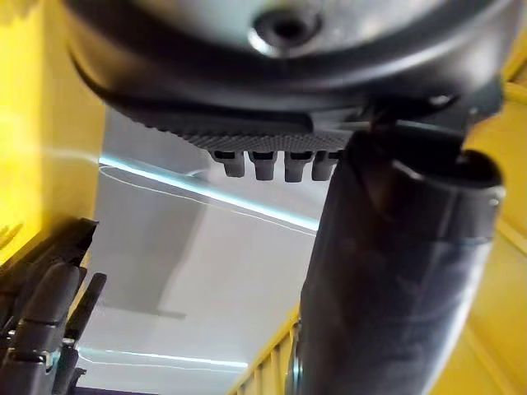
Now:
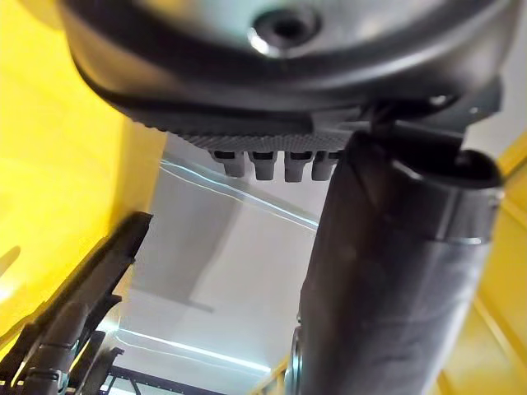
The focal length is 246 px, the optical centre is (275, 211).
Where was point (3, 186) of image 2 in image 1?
out of view
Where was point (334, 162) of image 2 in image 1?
on the gripper
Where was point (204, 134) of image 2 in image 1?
on the gripper
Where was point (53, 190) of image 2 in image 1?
out of view
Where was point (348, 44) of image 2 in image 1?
on the gripper
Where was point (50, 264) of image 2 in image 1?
out of view
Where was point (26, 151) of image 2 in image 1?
out of view
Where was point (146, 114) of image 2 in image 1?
on the gripper
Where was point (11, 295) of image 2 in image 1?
out of view
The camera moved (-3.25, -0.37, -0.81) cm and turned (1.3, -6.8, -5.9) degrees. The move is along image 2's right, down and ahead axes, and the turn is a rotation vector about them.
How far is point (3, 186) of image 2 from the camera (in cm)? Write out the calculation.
In image 1: out of view, so can't triangulate
Estimated depth ≈ 13.3 cm
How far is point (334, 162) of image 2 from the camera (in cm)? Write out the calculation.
In image 1: it moves with the camera, so can't triangulate
Estimated depth ≈ 10.6 cm
